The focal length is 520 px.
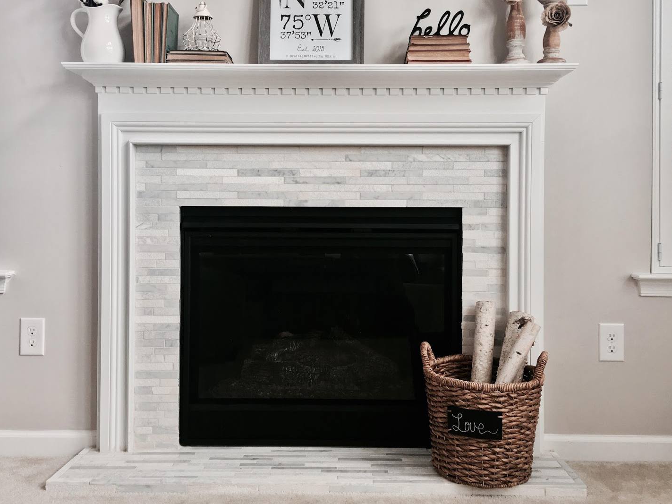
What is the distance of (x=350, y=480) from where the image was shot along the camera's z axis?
4.89ft

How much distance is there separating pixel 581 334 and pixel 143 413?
1462 millimetres

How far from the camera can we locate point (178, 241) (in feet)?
5.54

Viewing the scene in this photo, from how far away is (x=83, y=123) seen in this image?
5.63 feet

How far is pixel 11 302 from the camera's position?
1.73 meters

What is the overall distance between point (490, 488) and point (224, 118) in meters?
1.35

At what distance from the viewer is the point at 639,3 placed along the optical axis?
5.64ft

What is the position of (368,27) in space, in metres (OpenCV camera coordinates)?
(0.10, -0.74, 1.72)

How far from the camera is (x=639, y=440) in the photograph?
176cm

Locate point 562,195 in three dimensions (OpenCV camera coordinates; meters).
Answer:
(0.74, -0.18, 1.74)

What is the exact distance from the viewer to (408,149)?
1.69m

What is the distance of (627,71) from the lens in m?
1.73

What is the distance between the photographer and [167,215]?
169 cm

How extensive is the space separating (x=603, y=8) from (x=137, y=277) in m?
1.75

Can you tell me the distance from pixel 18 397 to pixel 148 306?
56 centimetres

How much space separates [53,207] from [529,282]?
5.15 feet

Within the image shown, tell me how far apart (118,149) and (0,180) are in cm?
44

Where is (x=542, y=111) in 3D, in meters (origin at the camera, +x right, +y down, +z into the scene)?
(0.64, -0.44, 1.65)
